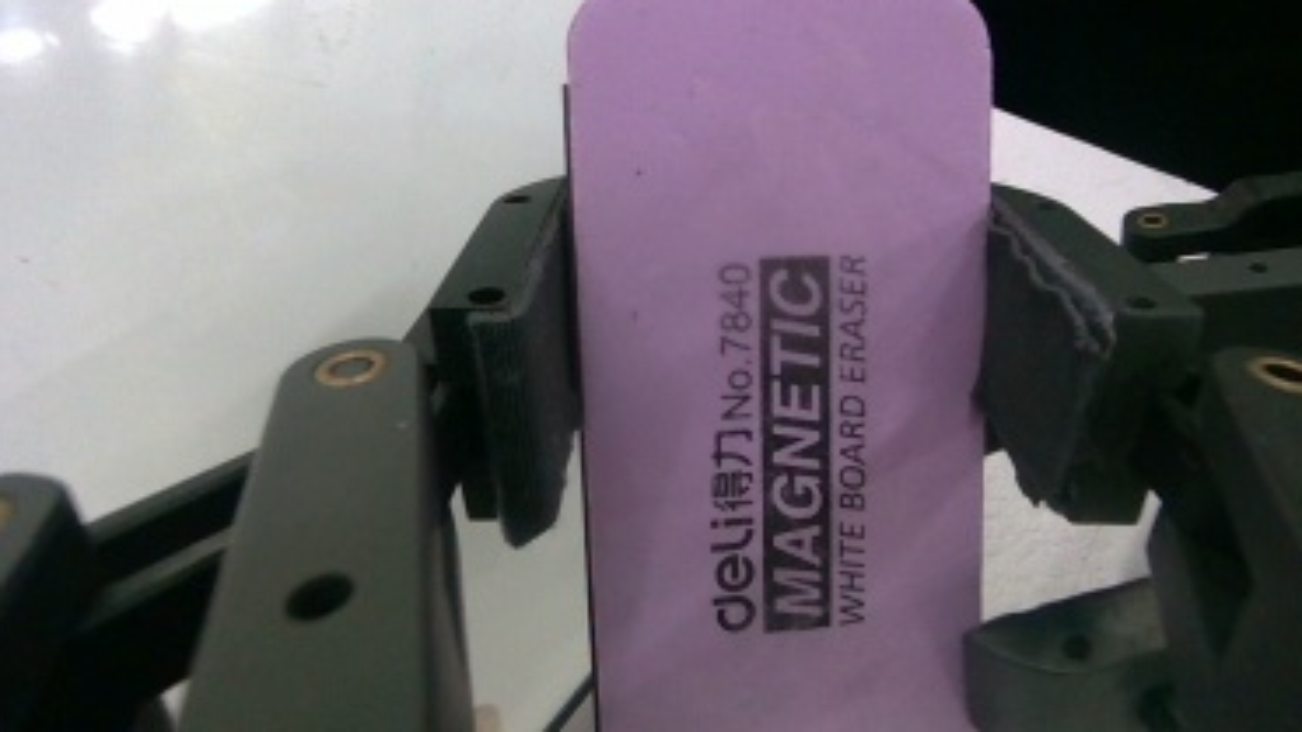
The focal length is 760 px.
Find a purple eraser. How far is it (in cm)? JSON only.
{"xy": [782, 106], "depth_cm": 9.9}
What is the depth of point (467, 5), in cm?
16.0
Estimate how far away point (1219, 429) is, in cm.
7.0
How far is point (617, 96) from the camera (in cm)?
9.6
